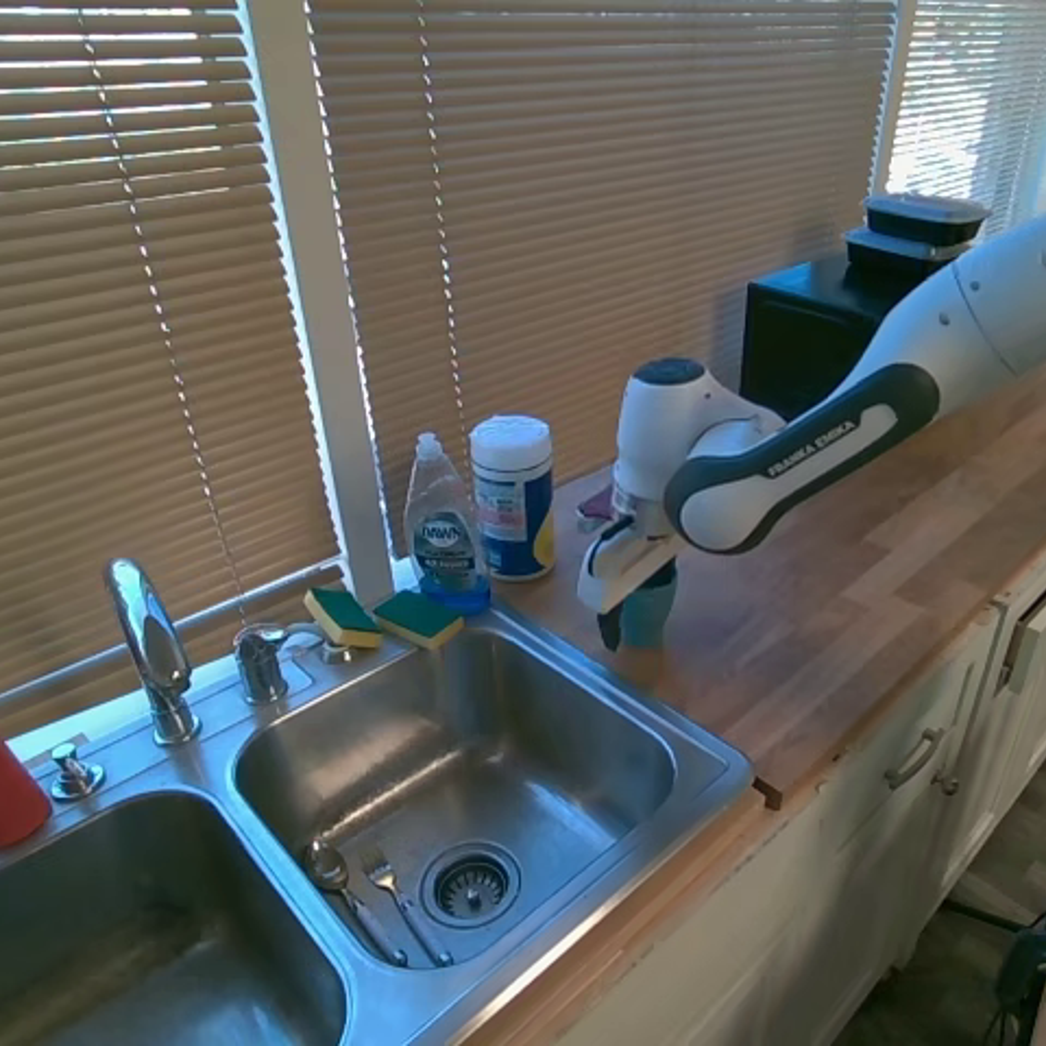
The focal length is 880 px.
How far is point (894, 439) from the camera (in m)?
0.71
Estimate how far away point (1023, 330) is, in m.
0.67
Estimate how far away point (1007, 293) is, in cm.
66.7
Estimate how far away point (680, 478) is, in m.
0.79
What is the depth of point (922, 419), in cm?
70.6
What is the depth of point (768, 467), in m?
0.75
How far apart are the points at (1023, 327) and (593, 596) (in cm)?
47.1
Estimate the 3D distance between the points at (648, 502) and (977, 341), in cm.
34.5
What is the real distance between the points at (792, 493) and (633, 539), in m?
0.21
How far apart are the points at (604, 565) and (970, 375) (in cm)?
38.7
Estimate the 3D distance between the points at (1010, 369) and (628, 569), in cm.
41.6
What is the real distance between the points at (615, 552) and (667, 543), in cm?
11.0
